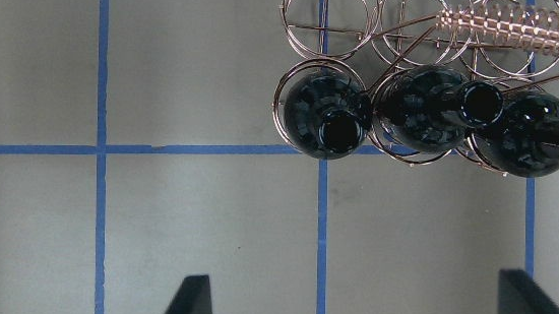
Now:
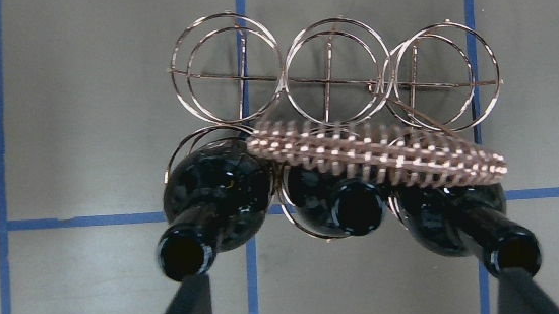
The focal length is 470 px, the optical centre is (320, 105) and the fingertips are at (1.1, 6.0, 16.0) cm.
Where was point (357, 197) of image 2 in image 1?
[481, 93]
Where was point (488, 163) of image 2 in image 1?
out of view
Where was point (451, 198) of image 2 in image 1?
[532, 122]
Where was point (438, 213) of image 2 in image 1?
[516, 138]
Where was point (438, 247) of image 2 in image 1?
[515, 167]
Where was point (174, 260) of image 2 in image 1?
[334, 135]
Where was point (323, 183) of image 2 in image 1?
[427, 102]
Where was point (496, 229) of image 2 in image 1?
out of view
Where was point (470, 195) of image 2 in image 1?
[548, 118]
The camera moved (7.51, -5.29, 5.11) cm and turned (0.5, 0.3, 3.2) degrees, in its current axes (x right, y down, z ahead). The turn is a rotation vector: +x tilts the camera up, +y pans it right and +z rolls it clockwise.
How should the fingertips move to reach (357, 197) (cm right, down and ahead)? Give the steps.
Same point in image 1: (481, 93)
Lens distortion: small
Without the rotation = (481, 93) rotated by (-0.5, -0.3, -3.2) degrees = (477, 88)
Parallax in x = 477 − 357 = 120 px
Pixels from centre = 477 − 320 = 157 px
Depth = (focal length × move right − pixels from centre × move ahead) ÷ parallax = (470 × 7.51 − 157 × 5.11) ÷ 120 = (3529.7 − 802.27) ÷ 120 = 2727.43 ÷ 120 = 22.7 cm
Right of the camera = (x − centre x) × depth ÷ focal length = (357 − 320) × 22.7 ÷ 470 = 1.8 cm
Down from the camera = (y − centre y) × depth ÷ focal length = (197 − 105) × 22.7 ÷ 470 = 4.4 cm
Offset = (right, down, depth) − fingertips = (1.8, 4.4, 22.7) − (1.1, 6.0, 16.0) = (0.7, -1.6, 6.7) cm
Between the fingers? no
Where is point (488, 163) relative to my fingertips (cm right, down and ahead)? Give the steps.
Same point in image 1: out of view, so can't triangulate
Depth ≈ 16.6 cm
Right of the camera = (x − centre x) × depth ÷ focal length = (488 − 320) × 16.6 ÷ 470 = 5.9 cm
Down from the camera = (y − centre y) × depth ÷ focal length = (163 − 105) × 16.6 ÷ 470 = 2.0 cm
Offset = (right, down, depth) − fingertips = (5.9, 2.0, 16.6) − (1.1, 6.0, 16.0) = (4.8, -4.0, 0.6) cm
Between the fingers? no
